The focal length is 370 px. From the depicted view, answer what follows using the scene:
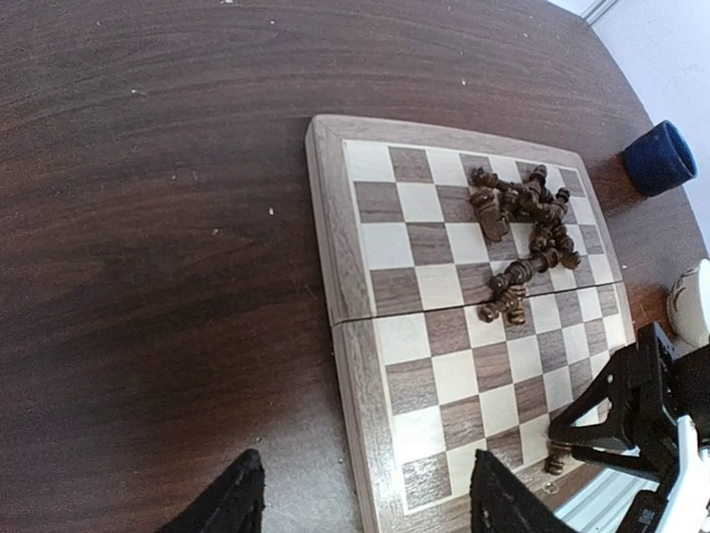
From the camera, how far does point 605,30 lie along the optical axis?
23.49 inches

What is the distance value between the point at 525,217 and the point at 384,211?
119mm

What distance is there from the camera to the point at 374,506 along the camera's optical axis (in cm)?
18.5

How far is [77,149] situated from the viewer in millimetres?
199

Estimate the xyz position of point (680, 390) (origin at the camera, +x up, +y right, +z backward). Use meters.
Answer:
(-0.063, 0.177, -0.152)

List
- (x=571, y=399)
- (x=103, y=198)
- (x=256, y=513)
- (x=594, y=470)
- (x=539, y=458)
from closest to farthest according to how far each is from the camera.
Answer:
(x=256, y=513) → (x=103, y=198) → (x=539, y=458) → (x=571, y=399) → (x=594, y=470)

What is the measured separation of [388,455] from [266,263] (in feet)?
0.446

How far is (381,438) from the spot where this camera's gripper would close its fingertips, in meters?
0.110

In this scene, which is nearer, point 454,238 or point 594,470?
point 454,238

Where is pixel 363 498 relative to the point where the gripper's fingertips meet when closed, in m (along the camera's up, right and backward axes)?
(-0.077, -0.002, -0.101)

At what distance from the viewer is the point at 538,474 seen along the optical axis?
22.4cm

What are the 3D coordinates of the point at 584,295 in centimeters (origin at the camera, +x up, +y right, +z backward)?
(-1.6, 18.7, -28.2)

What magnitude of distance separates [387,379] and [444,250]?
0.305 ft

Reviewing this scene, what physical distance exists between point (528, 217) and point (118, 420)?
1.042 ft

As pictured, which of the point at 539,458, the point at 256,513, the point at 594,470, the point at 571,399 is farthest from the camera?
the point at 594,470

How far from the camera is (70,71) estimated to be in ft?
0.683

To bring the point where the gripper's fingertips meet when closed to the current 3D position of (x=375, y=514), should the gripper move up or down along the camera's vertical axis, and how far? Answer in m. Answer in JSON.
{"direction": "down", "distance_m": 0.082}

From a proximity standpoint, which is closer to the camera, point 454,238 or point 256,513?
point 256,513

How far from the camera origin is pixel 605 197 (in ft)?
1.251

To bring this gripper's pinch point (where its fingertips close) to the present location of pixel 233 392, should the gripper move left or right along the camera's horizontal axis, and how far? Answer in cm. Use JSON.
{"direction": "left", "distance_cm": 7.7}

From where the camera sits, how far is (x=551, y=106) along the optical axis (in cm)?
39.5

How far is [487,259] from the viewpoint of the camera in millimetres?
254

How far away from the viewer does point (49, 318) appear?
0.558ft

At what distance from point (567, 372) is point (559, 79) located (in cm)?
41.1

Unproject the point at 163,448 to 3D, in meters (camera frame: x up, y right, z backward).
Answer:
(-0.097, -0.115, -0.177)

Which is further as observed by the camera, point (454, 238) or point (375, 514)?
point (454, 238)

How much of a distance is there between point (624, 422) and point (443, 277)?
14.5 centimetres
